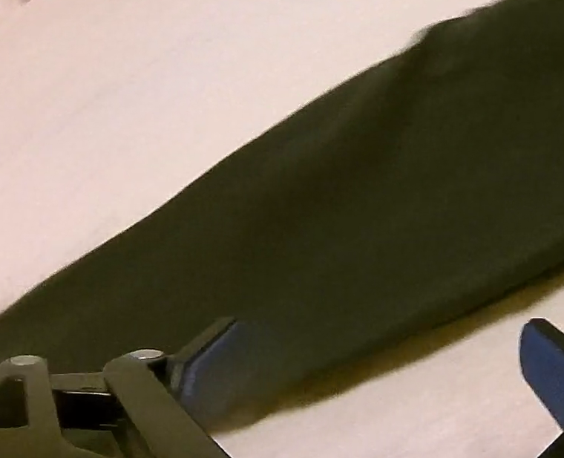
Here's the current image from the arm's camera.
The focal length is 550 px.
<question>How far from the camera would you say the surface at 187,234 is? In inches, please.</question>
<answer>Approximately 15.7 inches</answer>
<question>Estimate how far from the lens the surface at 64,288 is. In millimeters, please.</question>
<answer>Approximately 420 millimeters</answer>
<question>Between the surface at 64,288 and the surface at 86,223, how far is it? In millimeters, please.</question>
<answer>Approximately 66 millimeters</answer>
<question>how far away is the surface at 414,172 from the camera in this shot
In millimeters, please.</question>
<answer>Approximately 352 millimeters</answer>
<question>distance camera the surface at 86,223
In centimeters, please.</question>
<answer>Approximately 46.1 centimeters</answer>
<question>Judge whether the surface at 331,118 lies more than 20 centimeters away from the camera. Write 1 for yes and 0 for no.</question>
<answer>1</answer>
